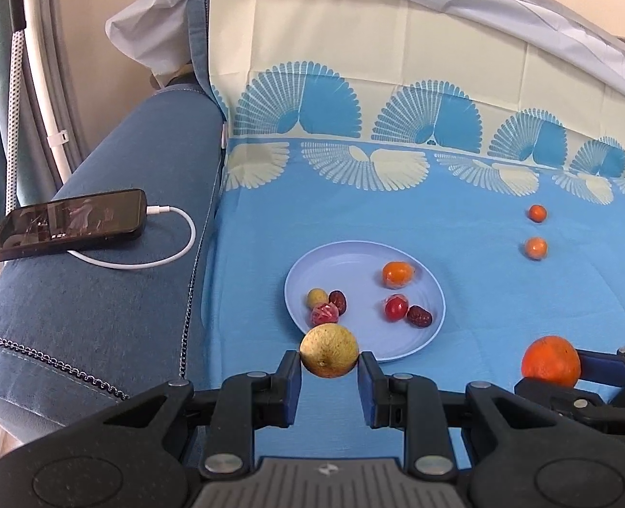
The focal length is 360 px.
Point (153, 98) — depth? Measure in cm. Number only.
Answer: 61.8
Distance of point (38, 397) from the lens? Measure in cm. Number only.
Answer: 16.8
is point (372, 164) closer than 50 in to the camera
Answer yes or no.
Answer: Yes.
